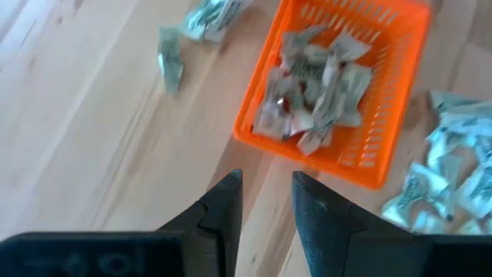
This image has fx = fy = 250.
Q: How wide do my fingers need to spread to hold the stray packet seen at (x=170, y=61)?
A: 0.8 inches
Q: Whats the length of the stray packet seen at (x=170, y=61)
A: 2.5 inches
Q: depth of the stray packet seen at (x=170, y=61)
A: 8.8 inches
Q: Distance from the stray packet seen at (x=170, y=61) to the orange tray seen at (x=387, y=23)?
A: 7.6 inches
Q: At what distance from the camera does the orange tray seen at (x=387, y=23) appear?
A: 8.5 inches
